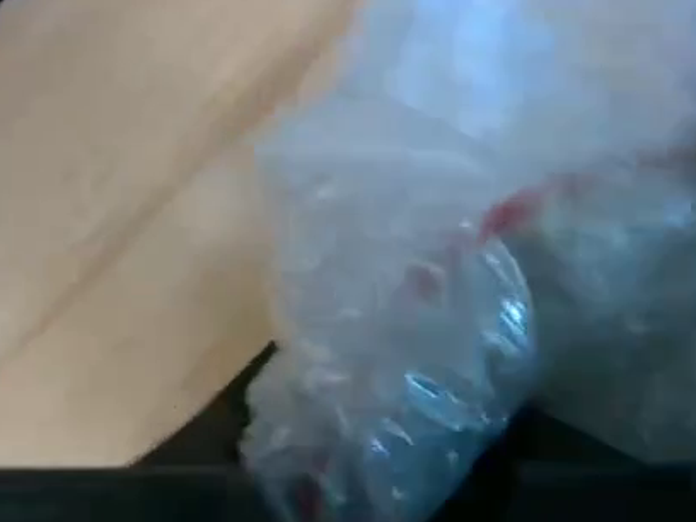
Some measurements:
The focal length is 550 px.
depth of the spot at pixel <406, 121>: 104 mm.
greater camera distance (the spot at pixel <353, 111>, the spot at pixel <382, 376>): The spot at pixel <353, 111>.
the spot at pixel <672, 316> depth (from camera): 105 mm.
